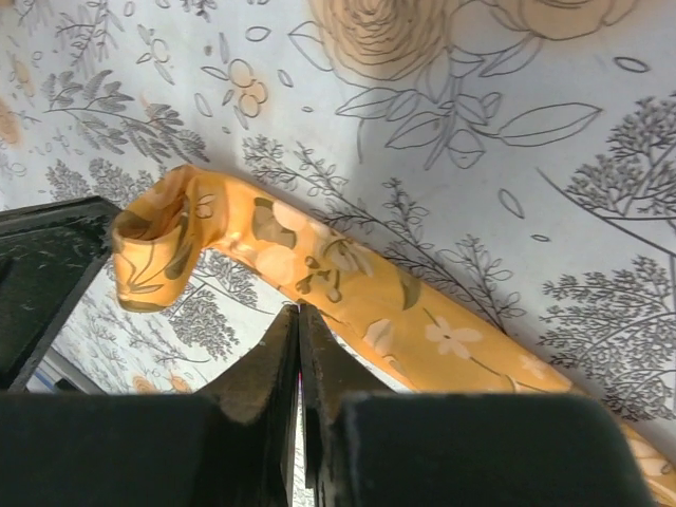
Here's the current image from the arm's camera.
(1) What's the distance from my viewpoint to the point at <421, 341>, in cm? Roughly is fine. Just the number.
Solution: 15
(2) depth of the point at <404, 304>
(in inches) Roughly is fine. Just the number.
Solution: 6
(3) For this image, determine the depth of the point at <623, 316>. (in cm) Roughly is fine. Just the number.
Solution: 12
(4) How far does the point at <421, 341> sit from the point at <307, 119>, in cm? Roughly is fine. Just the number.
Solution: 8
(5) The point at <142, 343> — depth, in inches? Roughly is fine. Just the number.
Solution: 11
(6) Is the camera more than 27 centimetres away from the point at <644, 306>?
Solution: No
